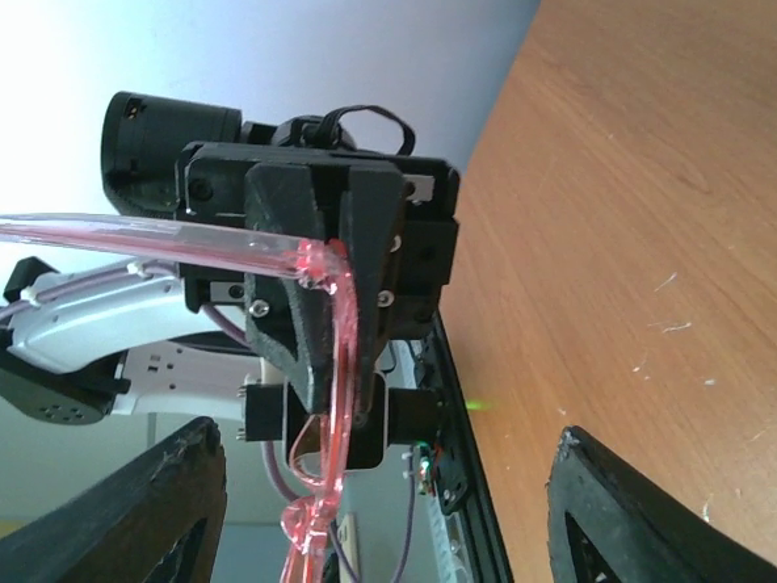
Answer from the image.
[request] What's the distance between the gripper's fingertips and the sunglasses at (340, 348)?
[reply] ~2.3 centimetres
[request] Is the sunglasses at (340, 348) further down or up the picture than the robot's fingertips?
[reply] up
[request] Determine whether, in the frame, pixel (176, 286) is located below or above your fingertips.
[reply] above
